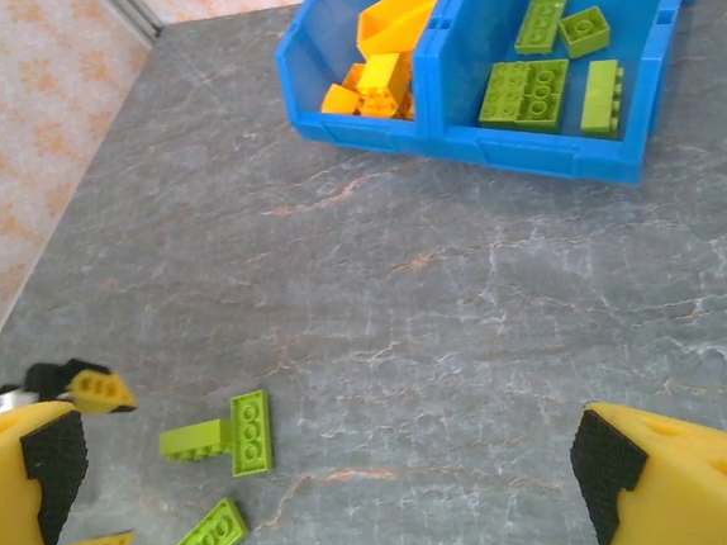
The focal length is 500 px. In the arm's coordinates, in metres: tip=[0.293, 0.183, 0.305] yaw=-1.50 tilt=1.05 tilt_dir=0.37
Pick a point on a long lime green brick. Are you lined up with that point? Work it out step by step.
Long lime green brick: at (250, 407)
Spot straight below the gripper: (530, 493)
Error right in the picture ≈ -0.215 m
Error up in the picture ≈ 0.071 m
Picture right, in the arm's axes = (cos(yaw), sin(yaw)) = (cos(-1.50), sin(-1.50)) = (0.071, -0.997)
Picture up, in the arm's axes = (-sin(yaw), cos(yaw)) = (0.997, 0.071)
Move = error right · picture right + error up · picture up = -0.215 · (0.071, -0.997) + 0.071 · (0.997, 0.071) = (0.056, 0.219) m
New position = tip + move = (0.293, 0.183) + (0.056, 0.219) = (0.349, 0.402) m
Distance to move = √(0.056² + 0.219²) = 0.226 m
Lined up (within 0.02 m)? 0.226 ≥ 0.02, so no
